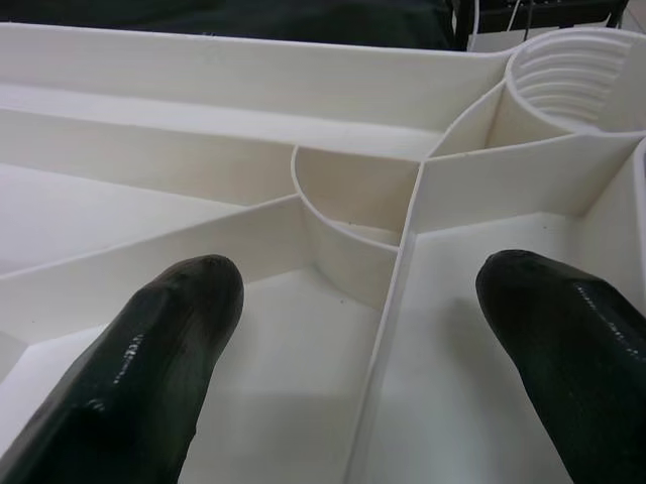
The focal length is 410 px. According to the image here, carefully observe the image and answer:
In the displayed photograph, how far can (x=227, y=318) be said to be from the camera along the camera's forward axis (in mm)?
95

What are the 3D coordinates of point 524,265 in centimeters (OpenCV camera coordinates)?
(4.1, 0.5, 8.5)

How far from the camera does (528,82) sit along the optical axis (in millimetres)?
143

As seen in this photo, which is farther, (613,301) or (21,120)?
(21,120)

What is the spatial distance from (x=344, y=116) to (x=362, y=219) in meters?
0.057

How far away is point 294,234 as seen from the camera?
0.124 metres

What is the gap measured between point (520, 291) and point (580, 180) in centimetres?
5.4

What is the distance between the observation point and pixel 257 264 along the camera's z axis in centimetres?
12.6

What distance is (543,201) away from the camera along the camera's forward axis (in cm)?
12.4

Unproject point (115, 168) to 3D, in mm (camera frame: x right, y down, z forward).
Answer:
(-93, -31, 179)

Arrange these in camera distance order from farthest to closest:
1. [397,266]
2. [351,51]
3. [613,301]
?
[351,51]
[397,266]
[613,301]

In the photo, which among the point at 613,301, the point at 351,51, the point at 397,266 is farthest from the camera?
the point at 351,51

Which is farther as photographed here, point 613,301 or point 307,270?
point 307,270

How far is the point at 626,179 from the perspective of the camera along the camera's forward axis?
0.352 ft

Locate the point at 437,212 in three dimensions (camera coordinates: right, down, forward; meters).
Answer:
(0.034, -0.009, 0.126)

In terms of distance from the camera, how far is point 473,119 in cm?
13.8

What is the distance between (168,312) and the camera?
66 mm

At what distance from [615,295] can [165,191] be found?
0.167 meters

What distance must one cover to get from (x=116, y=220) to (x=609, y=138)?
0.172 meters

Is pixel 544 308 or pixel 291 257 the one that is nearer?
pixel 544 308

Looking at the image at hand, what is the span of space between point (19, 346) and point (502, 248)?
0.158 m

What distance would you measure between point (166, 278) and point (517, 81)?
131 millimetres

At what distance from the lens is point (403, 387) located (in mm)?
103
